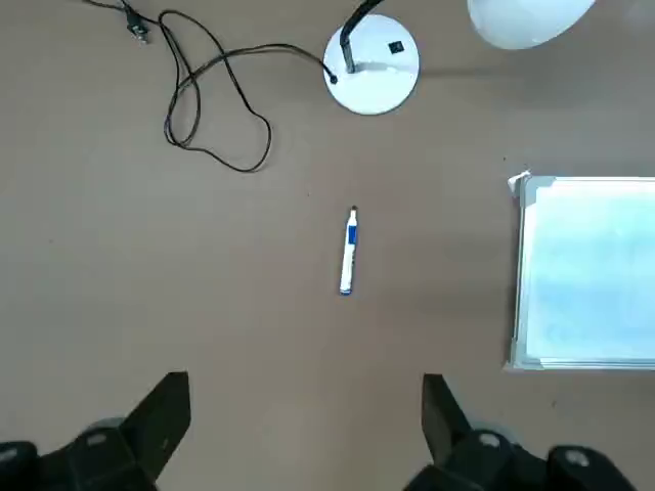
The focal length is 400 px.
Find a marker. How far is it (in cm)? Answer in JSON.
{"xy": [348, 253], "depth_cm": 61.0}
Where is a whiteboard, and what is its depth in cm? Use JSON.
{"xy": [583, 270], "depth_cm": 59.4}
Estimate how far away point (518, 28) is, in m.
0.339
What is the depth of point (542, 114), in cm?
58.7
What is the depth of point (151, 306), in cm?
63.7
